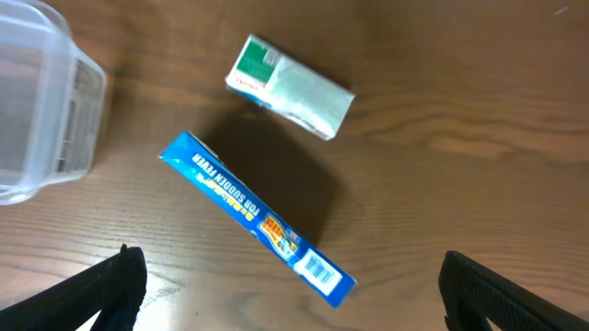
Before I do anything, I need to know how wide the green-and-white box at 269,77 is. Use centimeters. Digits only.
5.1

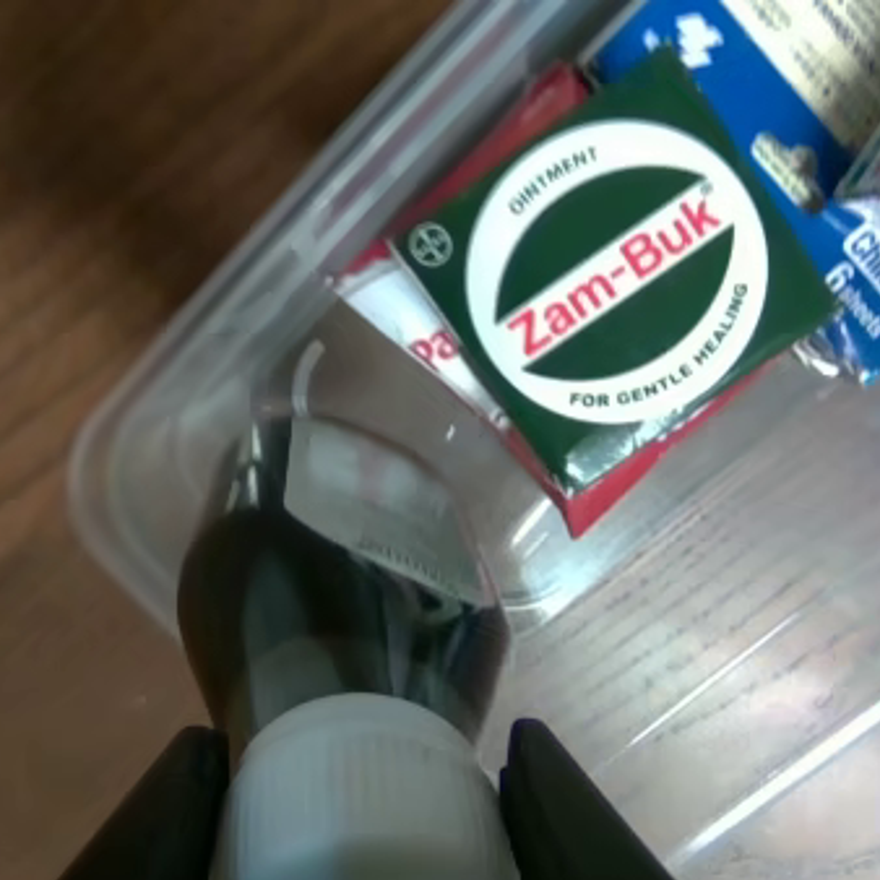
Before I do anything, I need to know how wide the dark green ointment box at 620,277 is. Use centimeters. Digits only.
6.2

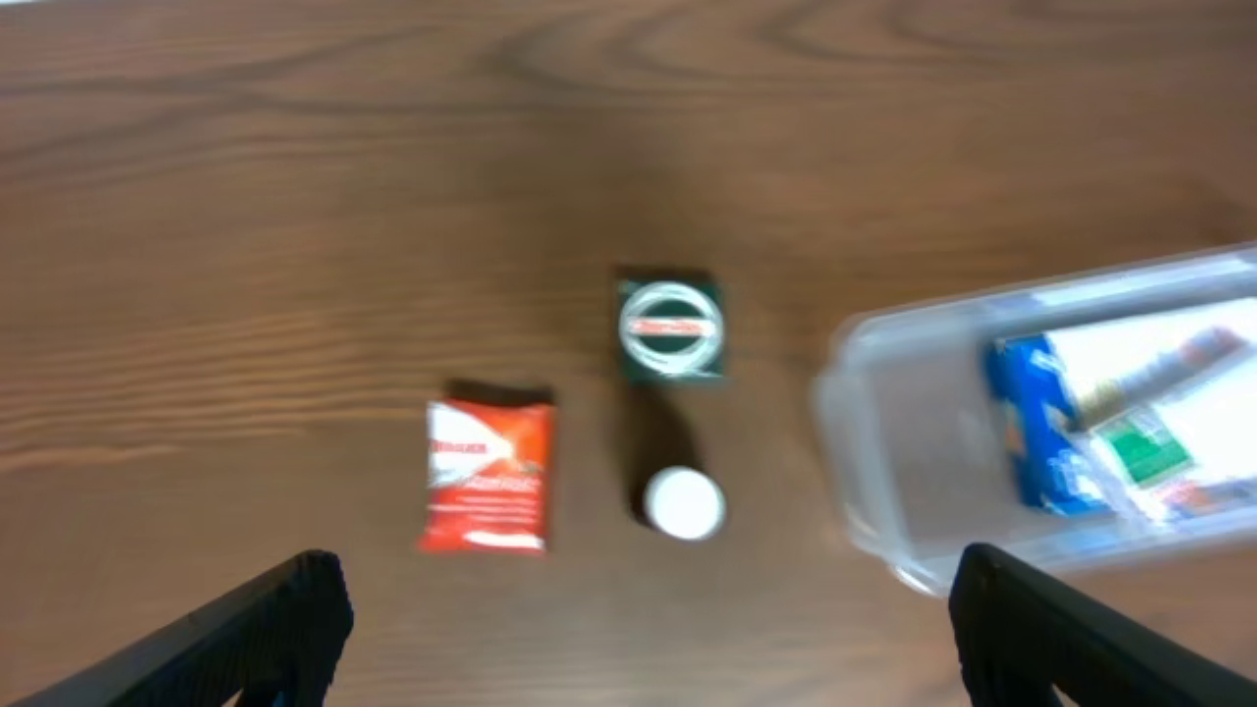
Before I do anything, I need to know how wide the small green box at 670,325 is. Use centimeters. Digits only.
6.3

